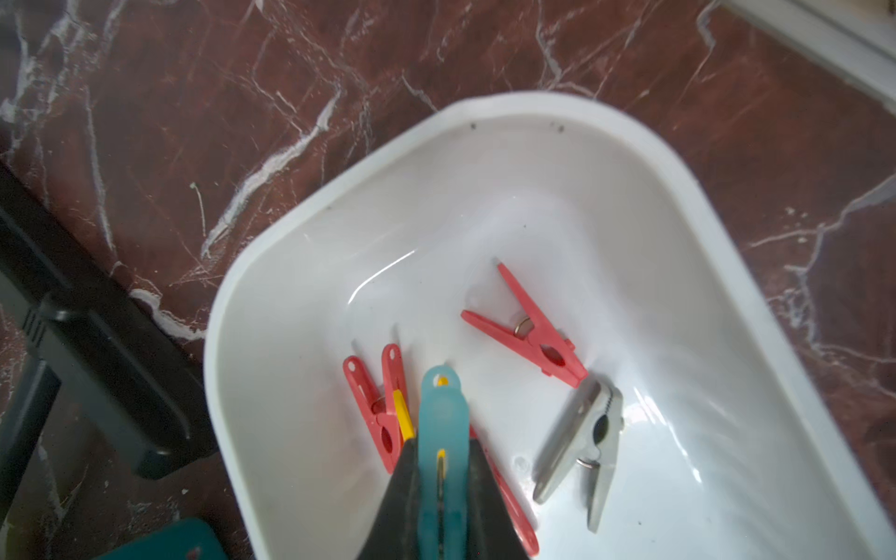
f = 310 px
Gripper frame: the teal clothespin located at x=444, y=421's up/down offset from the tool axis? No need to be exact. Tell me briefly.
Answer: Estimate: 2 cm up.
